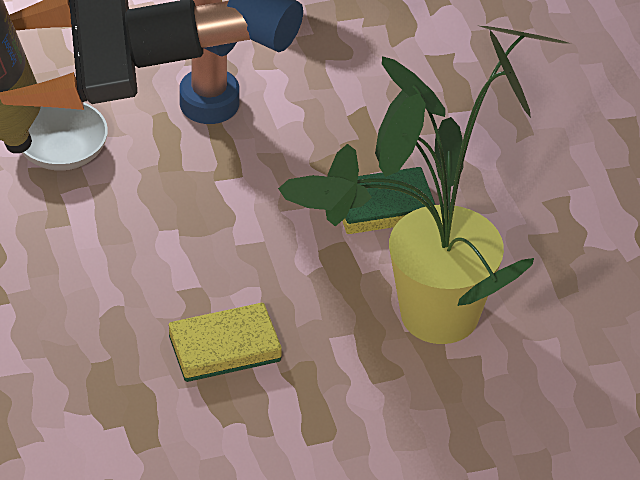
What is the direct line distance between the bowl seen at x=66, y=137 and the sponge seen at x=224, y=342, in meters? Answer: 0.40 m
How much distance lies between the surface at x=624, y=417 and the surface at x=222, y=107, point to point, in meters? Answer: 0.65 m
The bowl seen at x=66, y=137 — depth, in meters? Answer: 3.00 m
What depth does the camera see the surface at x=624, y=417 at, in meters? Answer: 2.73 m
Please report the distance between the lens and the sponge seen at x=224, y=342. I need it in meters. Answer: 2.75 m
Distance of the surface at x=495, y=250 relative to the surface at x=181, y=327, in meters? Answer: 0.37 m
